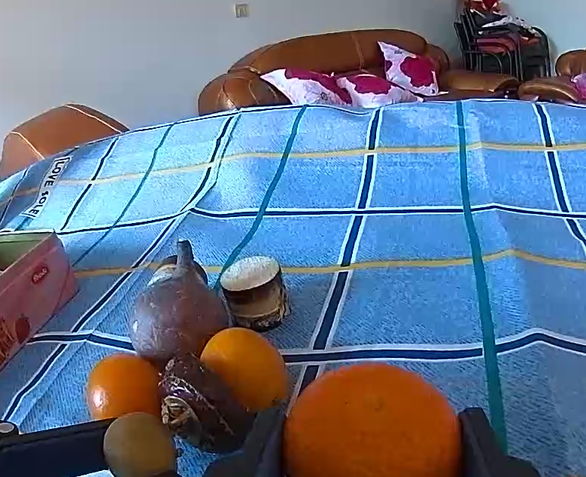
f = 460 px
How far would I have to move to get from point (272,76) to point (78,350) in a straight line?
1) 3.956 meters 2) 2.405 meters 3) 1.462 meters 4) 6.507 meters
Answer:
2
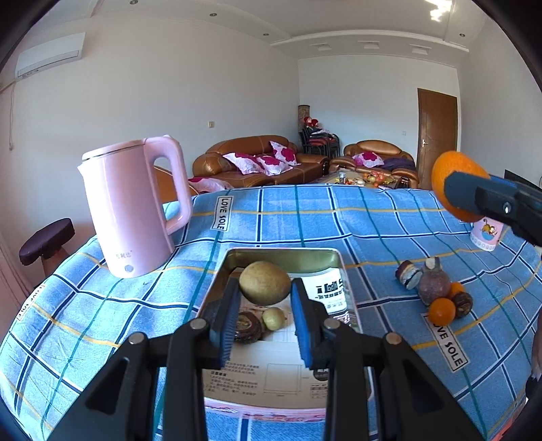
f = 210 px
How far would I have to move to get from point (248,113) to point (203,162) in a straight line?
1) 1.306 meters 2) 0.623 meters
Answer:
1
